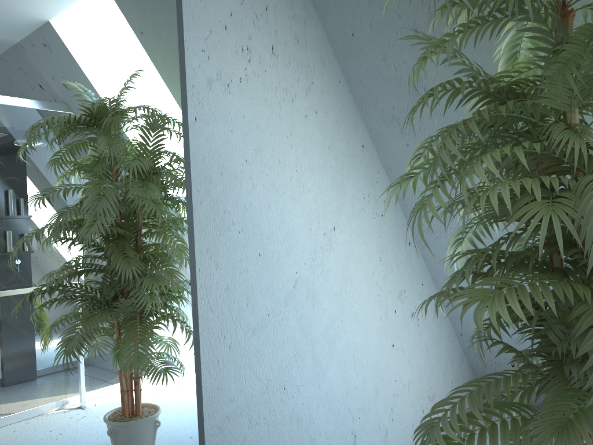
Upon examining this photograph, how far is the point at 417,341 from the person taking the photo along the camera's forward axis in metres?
2.71

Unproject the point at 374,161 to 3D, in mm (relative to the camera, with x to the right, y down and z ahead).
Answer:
(374, -294, 2469)

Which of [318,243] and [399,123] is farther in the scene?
[399,123]

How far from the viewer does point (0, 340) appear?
1227 mm

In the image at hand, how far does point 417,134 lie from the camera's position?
2307 mm

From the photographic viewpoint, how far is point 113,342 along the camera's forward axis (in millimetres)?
1444

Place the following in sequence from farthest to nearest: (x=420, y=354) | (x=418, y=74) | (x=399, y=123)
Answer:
(x=420, y=354) > (x=399, y=123) > (x=418, y=74)

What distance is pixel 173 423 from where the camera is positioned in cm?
158

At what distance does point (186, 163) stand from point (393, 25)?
1020mm

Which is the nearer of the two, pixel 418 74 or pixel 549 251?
pixel 549 251

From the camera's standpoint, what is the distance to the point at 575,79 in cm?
115

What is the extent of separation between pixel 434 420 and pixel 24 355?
38.8 inches

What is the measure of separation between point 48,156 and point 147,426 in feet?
2.69

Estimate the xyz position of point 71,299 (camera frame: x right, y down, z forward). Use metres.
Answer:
(-0.60, 0.20, 1.36)

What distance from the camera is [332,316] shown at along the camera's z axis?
7.13 feet

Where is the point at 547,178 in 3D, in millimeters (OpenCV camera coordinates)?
(493, -86, 1009)

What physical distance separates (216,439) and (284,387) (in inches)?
13.6

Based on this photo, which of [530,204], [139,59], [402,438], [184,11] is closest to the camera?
[530,204]

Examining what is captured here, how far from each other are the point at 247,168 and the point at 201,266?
15.8 inches

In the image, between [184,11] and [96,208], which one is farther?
[184,11]

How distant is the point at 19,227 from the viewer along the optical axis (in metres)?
1.27

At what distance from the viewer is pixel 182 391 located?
161 centimetres

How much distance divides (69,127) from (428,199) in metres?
0.95
